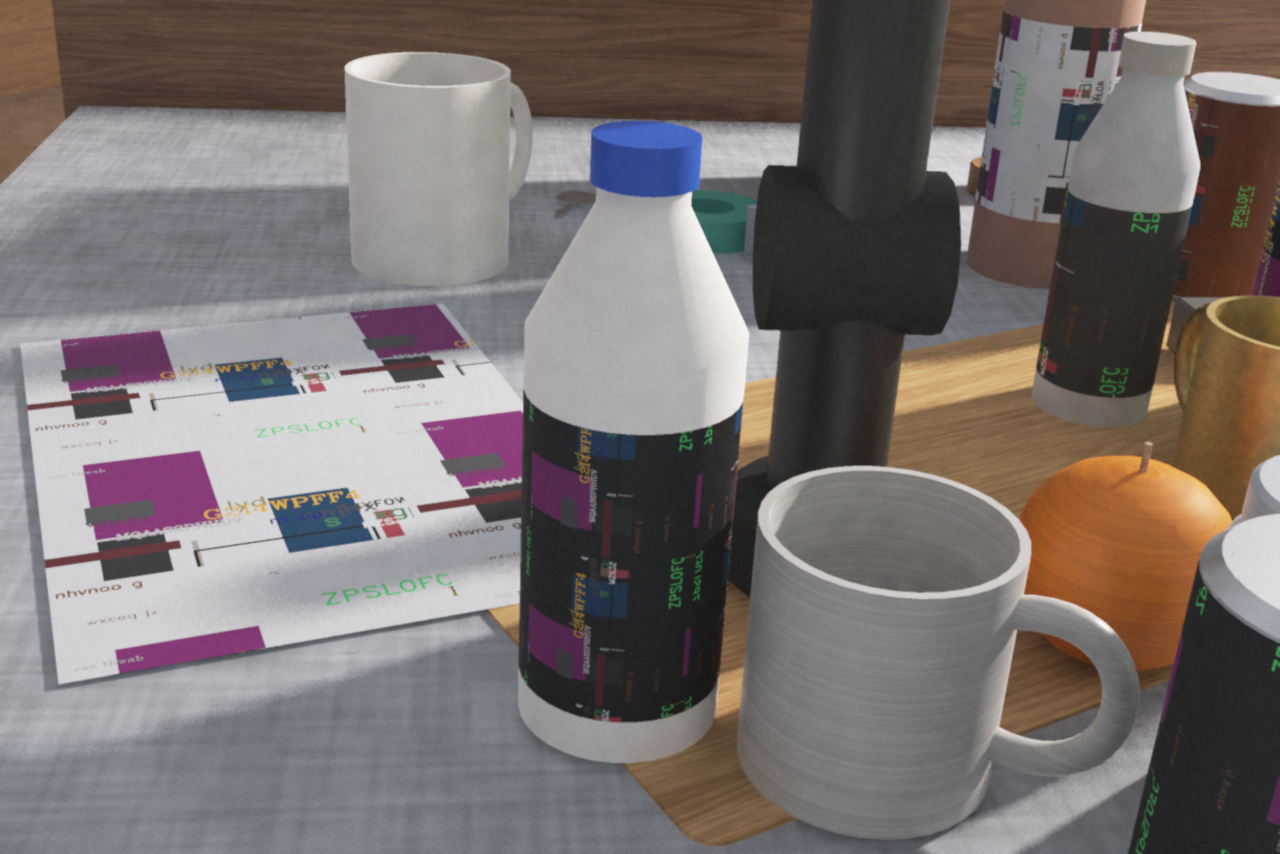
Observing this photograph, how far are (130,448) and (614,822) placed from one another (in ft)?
0.991

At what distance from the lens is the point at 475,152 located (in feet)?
2.629

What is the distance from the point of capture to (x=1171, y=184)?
2.111 ft

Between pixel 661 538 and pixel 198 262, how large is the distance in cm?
50.8

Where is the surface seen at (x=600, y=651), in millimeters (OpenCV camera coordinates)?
(-12, 65, 433)

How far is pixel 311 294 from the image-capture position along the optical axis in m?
0.802

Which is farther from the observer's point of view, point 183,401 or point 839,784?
point 183,401

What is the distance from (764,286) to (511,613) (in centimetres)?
14.4

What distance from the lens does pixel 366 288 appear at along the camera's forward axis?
81.5cm

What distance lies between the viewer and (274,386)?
0.686m

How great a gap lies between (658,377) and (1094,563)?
0.170 m

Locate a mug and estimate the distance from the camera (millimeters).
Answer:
(896,667), 400 millimeters

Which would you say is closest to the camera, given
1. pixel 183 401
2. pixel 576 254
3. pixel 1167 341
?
pixel 576 254

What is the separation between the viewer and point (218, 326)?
2.458 ft

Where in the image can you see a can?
[1230,181]

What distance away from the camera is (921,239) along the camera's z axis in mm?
478

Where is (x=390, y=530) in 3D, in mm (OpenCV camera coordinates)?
(-96, 40, 571)

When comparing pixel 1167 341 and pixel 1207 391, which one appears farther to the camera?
pixel 1167 341

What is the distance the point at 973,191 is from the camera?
1038mm
